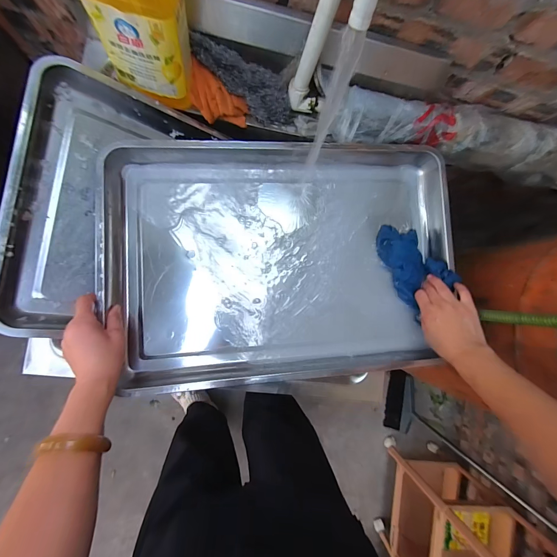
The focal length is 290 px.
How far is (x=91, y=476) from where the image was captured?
31.9cm

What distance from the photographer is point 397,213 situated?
1.811 feet

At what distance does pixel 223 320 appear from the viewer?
0.50m

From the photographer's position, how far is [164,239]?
1.619ft

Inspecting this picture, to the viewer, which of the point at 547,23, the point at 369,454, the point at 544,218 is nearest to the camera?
the point at 547,23

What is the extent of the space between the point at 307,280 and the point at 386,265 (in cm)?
14.8

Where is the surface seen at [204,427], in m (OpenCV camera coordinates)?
(-0.248, 0.503, 0.984)

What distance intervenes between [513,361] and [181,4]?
0.70m

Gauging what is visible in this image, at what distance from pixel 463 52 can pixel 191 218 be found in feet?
1.67

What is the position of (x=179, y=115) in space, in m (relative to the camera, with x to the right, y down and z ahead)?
(-0.169, -0.280, 0.500)

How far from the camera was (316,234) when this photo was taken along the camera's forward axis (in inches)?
20.87

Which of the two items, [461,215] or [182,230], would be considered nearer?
[182,230]

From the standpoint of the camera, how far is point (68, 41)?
54.7cm

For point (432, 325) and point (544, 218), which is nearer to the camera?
point (432, 325)

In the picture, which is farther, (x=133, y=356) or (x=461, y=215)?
(x=461, y=215)

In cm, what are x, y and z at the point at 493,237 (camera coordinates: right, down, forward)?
(90.6, -17.4, 122.7)

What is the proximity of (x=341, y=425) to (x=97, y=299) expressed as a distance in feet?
3.76

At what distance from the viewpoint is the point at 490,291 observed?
54.9 centimetres

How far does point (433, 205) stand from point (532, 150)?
215mm

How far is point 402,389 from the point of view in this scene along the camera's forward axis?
1202 millimetres

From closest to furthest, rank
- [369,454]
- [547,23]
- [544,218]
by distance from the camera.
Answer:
[547,23] → [544,218] → [369,454]

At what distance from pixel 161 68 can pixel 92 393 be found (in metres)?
0.44

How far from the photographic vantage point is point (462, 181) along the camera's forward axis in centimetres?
88.4
